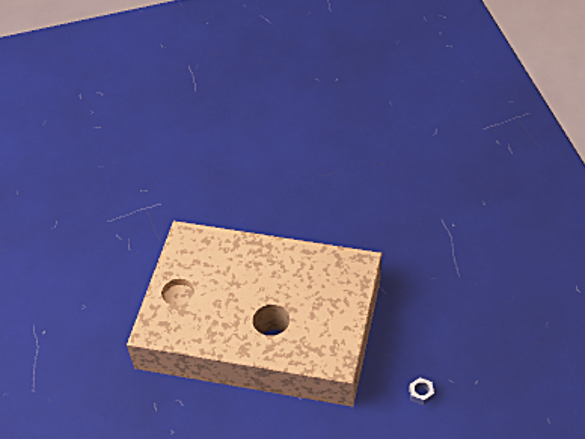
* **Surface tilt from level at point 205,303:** 0°
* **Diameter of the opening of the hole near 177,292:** 0.015 meters
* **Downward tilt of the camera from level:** 51°
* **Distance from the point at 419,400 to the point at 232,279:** 0.099 meters
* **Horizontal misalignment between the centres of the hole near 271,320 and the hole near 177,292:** 0.045 meters
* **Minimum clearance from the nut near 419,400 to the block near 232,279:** 0.022 meters
